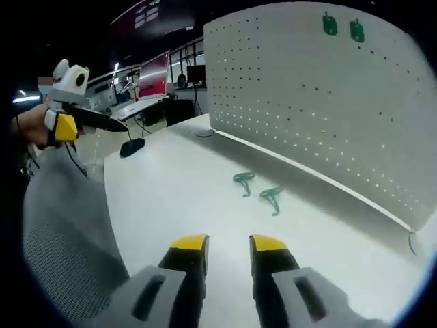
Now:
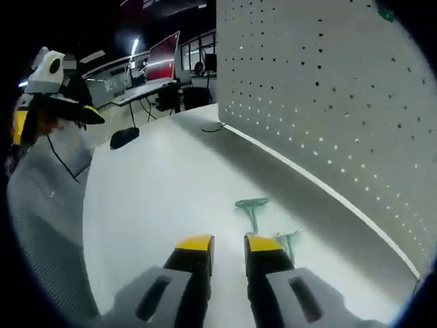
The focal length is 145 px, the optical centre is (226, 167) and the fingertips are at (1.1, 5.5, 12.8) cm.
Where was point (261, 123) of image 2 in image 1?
[248, 127]
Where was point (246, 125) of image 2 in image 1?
[236, 129]
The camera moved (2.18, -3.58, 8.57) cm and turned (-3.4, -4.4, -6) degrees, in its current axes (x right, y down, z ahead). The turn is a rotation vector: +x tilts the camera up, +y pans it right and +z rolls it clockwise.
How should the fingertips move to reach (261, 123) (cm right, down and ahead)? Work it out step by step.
In image 1: (248, 127)
Lens distortion: small
With the camera's turn undone = (248, 127) rotated by (3.4, 4.4, 6) degrees = (265, 120)
Disparity in x = 265 - 261 = 4 px, too small to triangulate
Estimated depth ≈ 26.4 cm
Right of the camera ≈ 6.7 cm
Down from the camera ≈ -8.6 cm
From the fingertips = (right, down, depth) - fingertips = (6.7, -8.6, 26.4) - (1.1, 5.5, 12.8) = (5.6, -14.1, 13.6) cm
Between the fingers? no
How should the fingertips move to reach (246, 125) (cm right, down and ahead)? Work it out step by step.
In image 1: (236, 129)
Lens distortion: small
With the camera's turn undone = (236, 129) rotated by (3.4, 4.4, 6) degrees = (252, 121)
Disparity in x = 252 - 246 = 6 px, too small to triangulate
Estimated depth ≈ 30.1 cm
Right of the camera ≈ 4.3 cm
Down from the camera ≈ -9.2 cm
From the fingertips = (right, down, depth) - fingertips = (4.3, -9.2, 30.1) - (1.1, 5.5, 12.8) = (3.2, -14.7, 17.3) cm
Between the fingers? no
